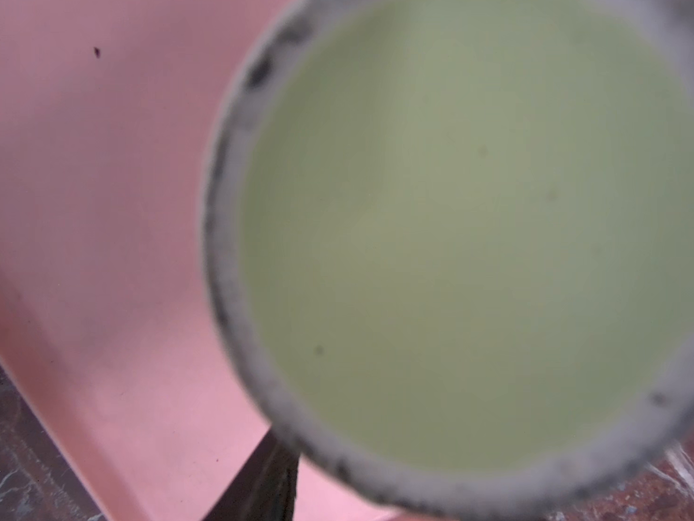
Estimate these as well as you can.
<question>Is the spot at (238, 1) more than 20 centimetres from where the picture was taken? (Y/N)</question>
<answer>N</answer>
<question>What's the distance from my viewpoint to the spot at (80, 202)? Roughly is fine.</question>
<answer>Roughly 16 centimetres from the viewpoint.</answer>
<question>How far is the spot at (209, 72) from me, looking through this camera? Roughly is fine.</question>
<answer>That's 14 centimetres.</answer>
